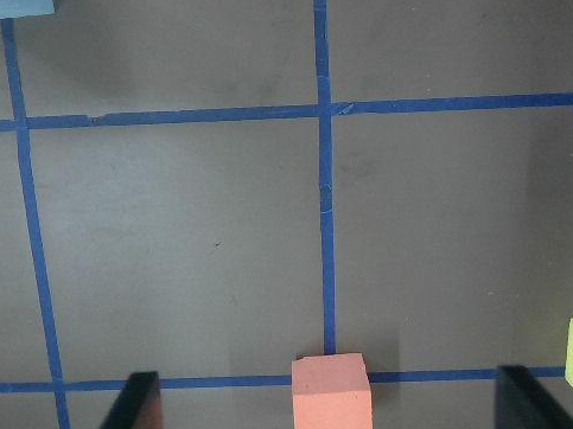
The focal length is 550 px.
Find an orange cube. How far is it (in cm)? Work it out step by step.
Pixel: (330, 384)
Edge pixels: (293, 409), (370, 404)
Apparent size = √((370 - 293)² + (409 - 404)²) = 77 px
Physical size ≈ 6.0 cm
Distance from the camera = focal length × physical size / apparent size = 550 × 6.0 / 77 = 42.9 cm
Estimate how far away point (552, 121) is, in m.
0.439
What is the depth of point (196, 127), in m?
0.446
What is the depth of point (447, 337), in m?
0.482
